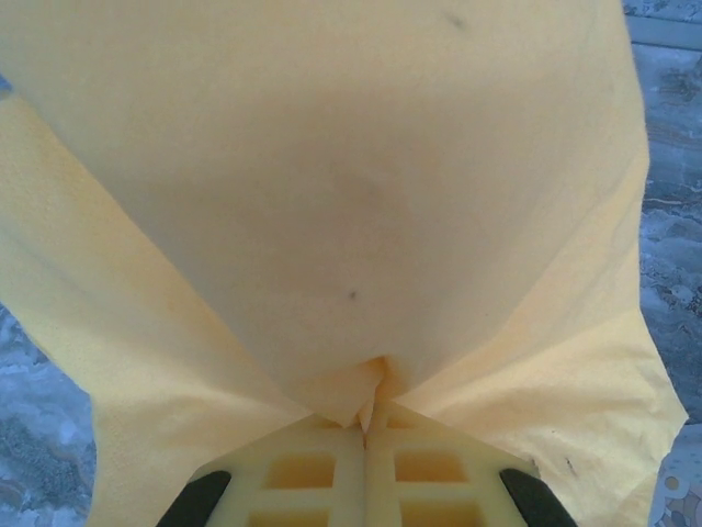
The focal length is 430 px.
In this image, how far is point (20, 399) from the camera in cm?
28.3

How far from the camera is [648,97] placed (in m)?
0.330

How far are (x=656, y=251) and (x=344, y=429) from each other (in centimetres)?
33.6

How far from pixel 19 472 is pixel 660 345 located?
0.456 m

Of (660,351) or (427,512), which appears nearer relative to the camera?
(427,512)

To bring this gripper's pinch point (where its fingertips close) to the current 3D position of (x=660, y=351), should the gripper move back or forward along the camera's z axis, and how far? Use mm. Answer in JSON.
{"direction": "forward", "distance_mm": 223}

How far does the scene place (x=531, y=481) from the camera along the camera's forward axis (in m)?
0.060

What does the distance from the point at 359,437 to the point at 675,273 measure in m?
0.346

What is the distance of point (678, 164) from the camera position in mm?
327

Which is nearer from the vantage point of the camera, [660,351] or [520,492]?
[520,492]

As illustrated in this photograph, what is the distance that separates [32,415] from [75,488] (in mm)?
56

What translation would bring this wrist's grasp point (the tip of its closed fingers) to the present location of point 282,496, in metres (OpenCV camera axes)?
(-0.011, -0.003, -0.034)

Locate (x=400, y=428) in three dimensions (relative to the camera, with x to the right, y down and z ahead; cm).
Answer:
(0.8, 2.9, 7.7)

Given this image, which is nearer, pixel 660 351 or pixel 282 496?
pixel 282 496

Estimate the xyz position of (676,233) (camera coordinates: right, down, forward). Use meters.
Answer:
(0.243, -0.023, 0.323)

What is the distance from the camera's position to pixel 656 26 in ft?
1.114

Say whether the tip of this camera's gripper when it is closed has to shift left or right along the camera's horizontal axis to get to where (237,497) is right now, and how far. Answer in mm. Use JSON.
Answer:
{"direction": "left", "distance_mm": 17}

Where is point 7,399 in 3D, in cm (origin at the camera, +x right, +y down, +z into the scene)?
(-23.2, 9.0, 28.3)

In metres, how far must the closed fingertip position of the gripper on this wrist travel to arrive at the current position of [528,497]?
0.043

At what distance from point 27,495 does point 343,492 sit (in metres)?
0.331

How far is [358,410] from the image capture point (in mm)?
85

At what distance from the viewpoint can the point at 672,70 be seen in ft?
1.091

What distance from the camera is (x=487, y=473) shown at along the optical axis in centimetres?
6.1

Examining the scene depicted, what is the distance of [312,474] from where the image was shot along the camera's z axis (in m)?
0.072
